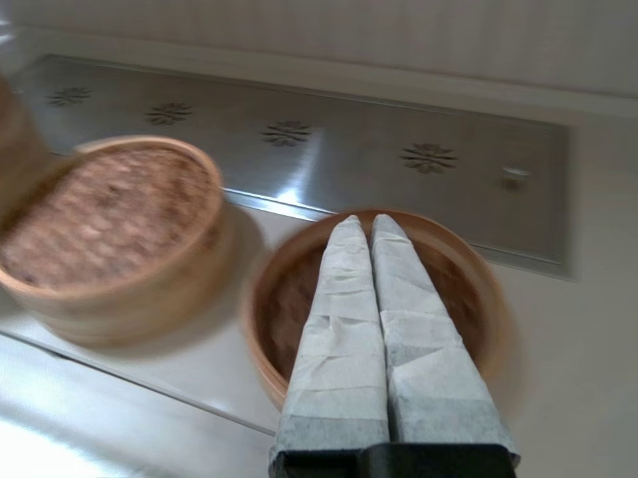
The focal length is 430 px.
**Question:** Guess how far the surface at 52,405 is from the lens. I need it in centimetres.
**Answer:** The camera is 49.2 cm from the surface at 52,405.

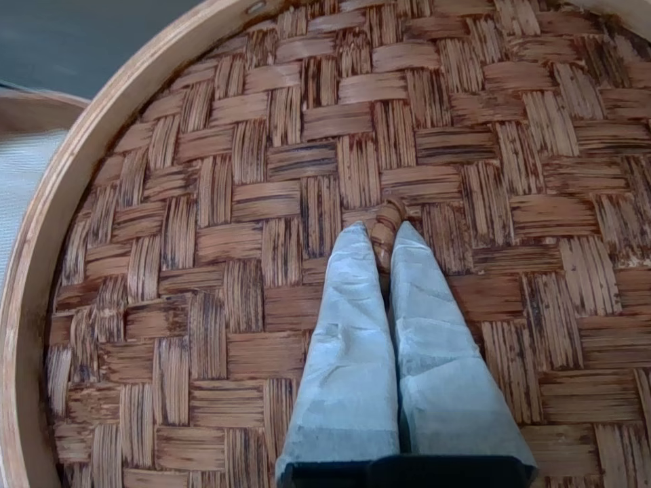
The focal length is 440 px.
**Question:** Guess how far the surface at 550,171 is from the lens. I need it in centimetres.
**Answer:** The camera is 15.4 cm from the surface at 550,171.

